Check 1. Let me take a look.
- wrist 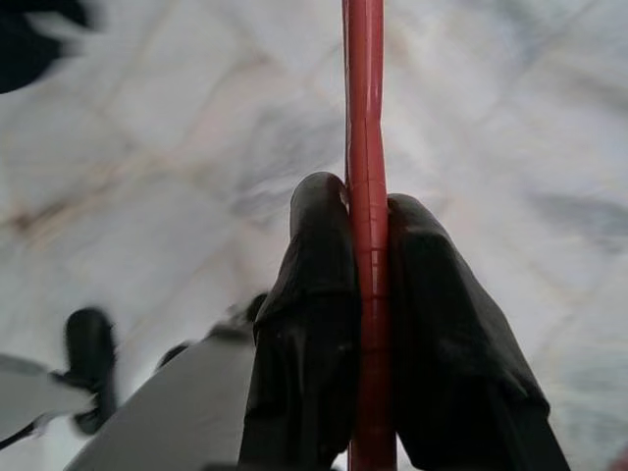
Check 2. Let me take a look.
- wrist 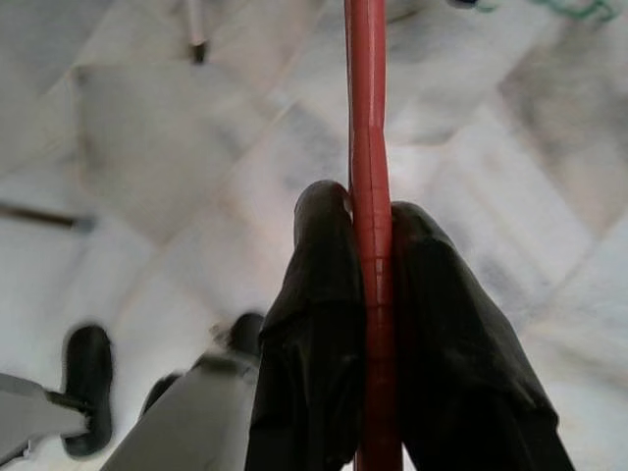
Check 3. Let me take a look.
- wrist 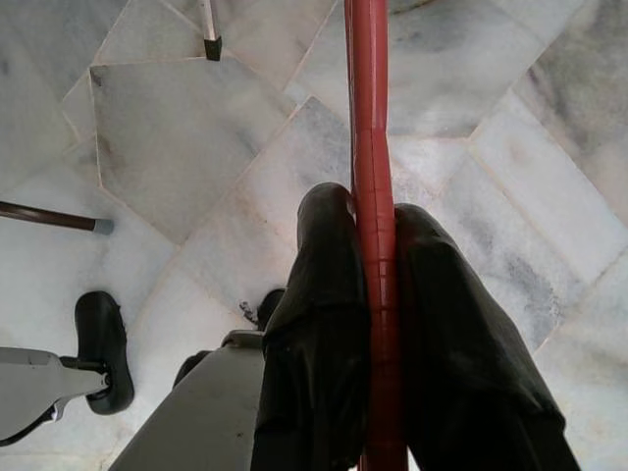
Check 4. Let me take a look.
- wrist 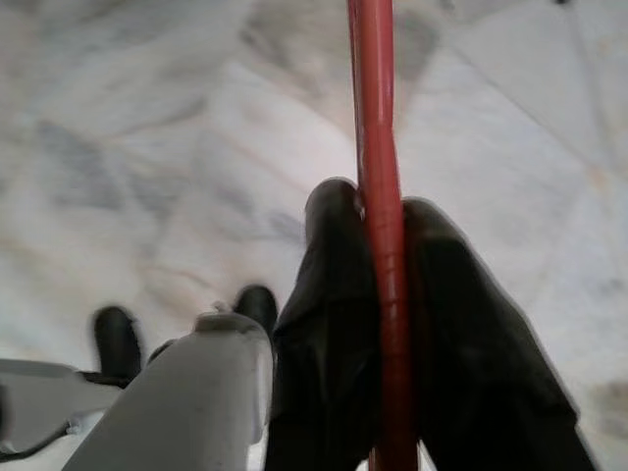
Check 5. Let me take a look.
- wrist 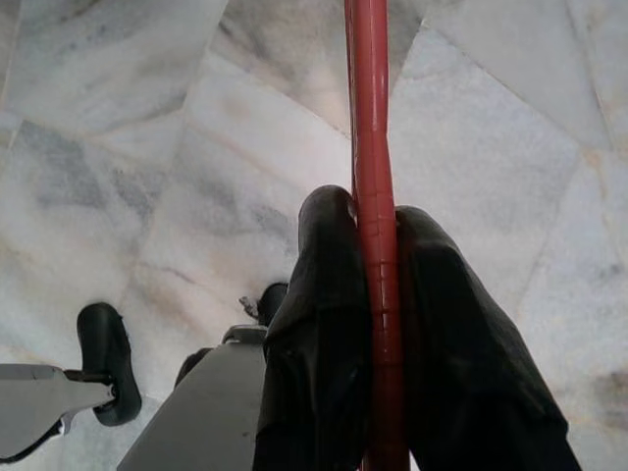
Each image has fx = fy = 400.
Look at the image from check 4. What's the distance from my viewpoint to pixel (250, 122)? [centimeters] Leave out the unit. 63.7
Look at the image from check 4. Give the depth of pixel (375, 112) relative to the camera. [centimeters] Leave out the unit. 7.7
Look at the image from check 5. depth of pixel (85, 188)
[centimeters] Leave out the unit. 62.8
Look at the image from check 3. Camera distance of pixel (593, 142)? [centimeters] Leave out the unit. 64.5
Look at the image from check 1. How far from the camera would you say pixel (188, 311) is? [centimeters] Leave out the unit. 61.8
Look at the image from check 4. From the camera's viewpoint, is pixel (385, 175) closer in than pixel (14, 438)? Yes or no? yes
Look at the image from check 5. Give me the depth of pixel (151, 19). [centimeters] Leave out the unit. 63.7
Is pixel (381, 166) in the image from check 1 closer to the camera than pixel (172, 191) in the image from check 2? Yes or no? yes
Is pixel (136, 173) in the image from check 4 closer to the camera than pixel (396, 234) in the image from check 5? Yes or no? no
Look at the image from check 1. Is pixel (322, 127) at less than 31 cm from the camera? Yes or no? no
